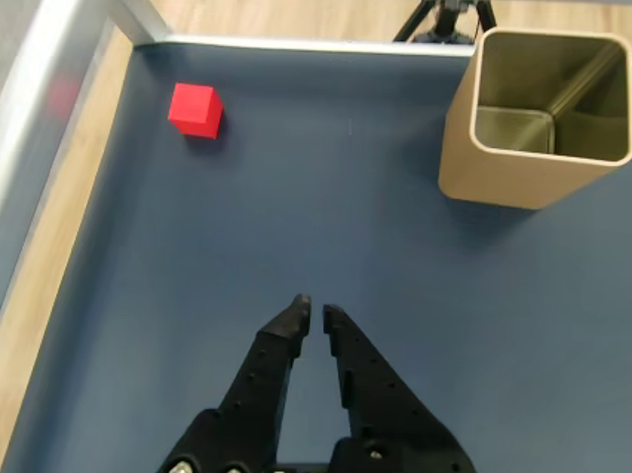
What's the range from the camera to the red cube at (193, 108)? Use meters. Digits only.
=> 0.263
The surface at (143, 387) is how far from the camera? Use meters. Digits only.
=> 0.267
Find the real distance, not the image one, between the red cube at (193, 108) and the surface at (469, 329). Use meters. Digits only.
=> 0.249
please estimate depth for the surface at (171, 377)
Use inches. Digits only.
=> 10.5
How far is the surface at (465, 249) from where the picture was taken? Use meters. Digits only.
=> 0.257
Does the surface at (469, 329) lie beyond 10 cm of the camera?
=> Yes
